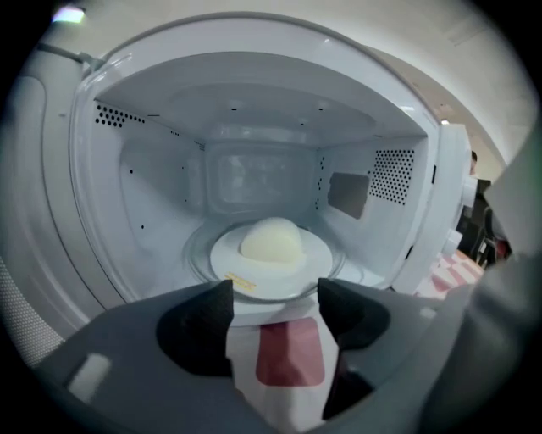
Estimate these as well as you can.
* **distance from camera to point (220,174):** 29.0 centimetres
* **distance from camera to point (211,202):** 30.7 centimetres
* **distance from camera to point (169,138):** 13.6 centimetres
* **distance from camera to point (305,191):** 33.3 centimetres
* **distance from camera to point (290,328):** 11.9 centimetres
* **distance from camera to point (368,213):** 16.2 centimetres
